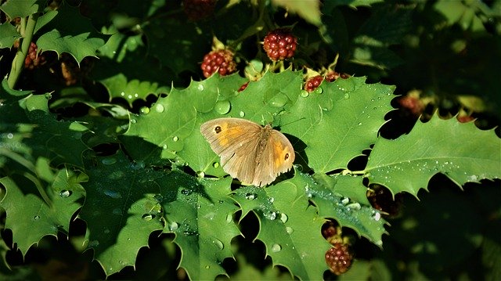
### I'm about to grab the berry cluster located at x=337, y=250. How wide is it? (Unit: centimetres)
1.2 cm

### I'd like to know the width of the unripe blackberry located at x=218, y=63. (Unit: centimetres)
1.6 cm

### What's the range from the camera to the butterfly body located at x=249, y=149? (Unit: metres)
0.386 m

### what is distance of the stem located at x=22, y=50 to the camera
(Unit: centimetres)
39.6 cm

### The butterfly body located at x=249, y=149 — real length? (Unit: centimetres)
4.2 cm

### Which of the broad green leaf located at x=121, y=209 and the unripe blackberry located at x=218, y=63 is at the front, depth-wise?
the broad green leaf

